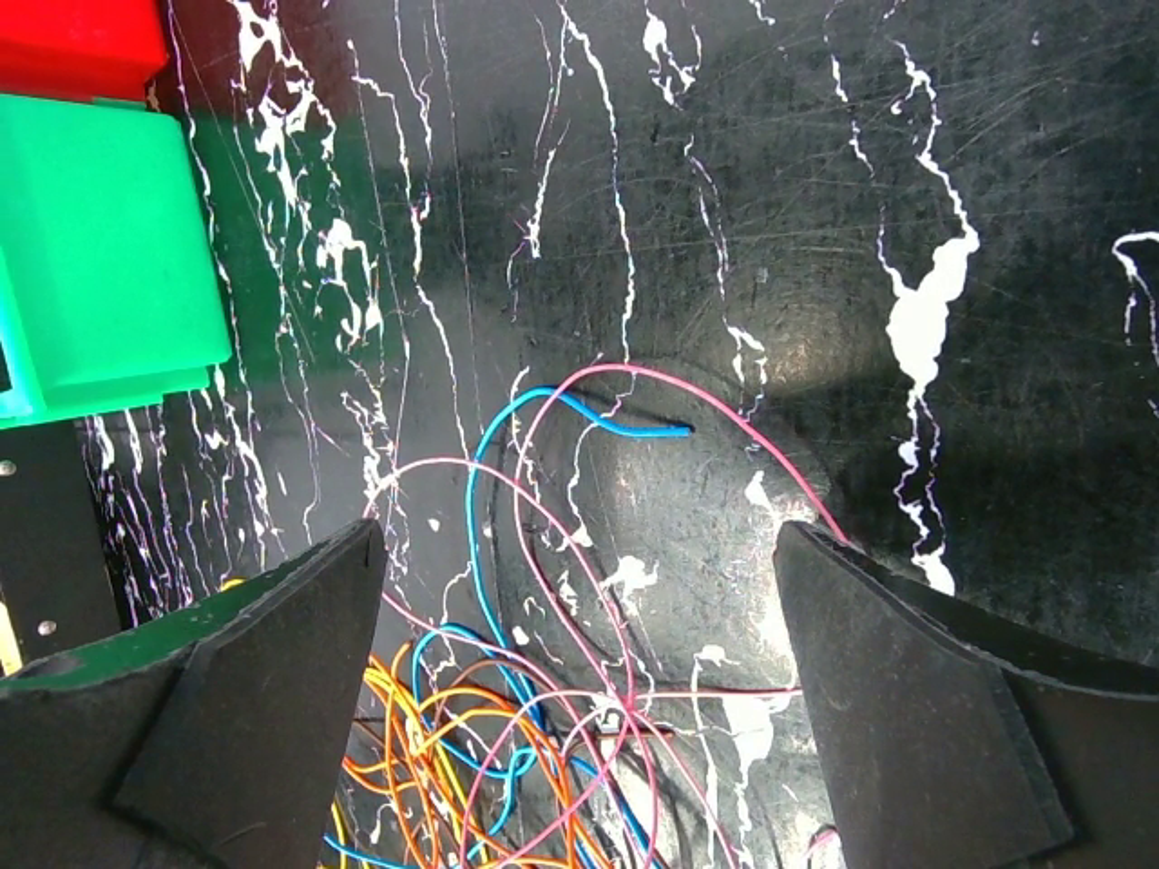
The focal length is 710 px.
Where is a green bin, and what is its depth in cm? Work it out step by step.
Position in the image: (111, 299)
Edges: (114, 107), (114, 410)
Size in pixels = 410 - 107 = 303 px
Real size ≈ 11.6 cm
Depth = focal length * real size / size in pixels = 710 * 11.6 / 303 = 27.2 cm
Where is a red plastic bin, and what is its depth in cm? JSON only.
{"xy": [66, 49], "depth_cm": 25.9}
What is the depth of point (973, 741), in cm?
7.3
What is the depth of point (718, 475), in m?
0.170
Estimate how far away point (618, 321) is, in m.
0.178
